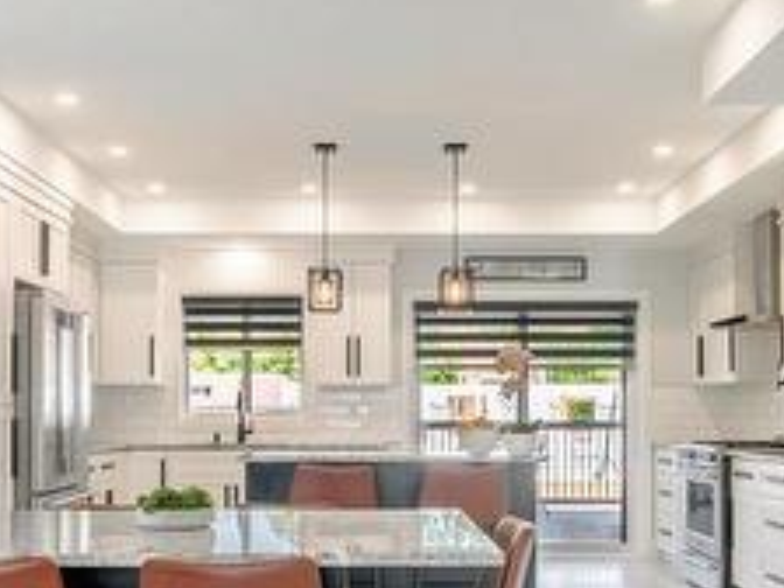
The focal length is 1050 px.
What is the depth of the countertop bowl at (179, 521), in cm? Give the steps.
Edge pixels: (136, 520), (213, 519)
Actual span ≈ 22.3 cm
Span in the image = sqrt((213 - 136)^2 + (520 - 519)^2) = 77 px
Depth = focal length * actual span / span in the image = 1050 * 22.3 / 77 = 304.1 cm
